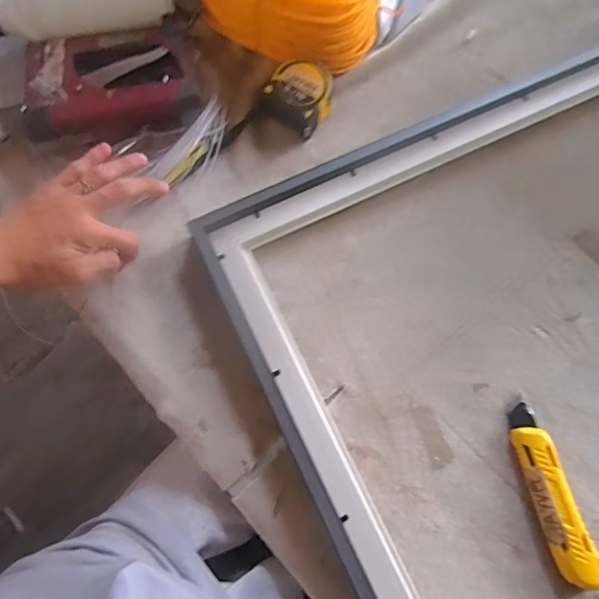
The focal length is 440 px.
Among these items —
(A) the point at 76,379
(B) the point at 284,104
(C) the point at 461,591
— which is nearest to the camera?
(C) the point at 461,591

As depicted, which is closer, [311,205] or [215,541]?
[215,541]

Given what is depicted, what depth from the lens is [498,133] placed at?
469mm

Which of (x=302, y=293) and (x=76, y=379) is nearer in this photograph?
(x=302, y=293)

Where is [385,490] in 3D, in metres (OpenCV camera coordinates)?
(0.074, 0.166, 0.385)

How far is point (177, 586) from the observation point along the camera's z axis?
0.332 meters

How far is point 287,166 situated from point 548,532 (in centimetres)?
41.6

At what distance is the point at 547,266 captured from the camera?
44.5 cm

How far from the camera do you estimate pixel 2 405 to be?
1.115 metres

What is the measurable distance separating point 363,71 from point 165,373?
1.283 ft

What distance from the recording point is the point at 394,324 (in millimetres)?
430

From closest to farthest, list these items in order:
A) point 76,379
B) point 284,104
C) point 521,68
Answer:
1. point 284,104
2. point 521,68
3. point 76,379

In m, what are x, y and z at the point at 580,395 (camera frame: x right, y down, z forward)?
(0.262, 0.090, 0.415)

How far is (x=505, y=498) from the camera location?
1.256ft

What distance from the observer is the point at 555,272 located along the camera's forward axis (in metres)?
0.443

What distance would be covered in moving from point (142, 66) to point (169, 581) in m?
0.473

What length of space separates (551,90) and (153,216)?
438 millimetres

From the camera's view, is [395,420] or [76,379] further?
[76,379]

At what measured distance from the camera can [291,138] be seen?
1.543 feet

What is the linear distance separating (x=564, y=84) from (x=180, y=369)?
0.494 meters

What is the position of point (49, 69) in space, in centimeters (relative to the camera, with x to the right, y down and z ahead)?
(-24.8, -22.9, 44.2)

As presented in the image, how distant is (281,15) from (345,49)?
0.242 feet

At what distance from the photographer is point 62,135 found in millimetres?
423
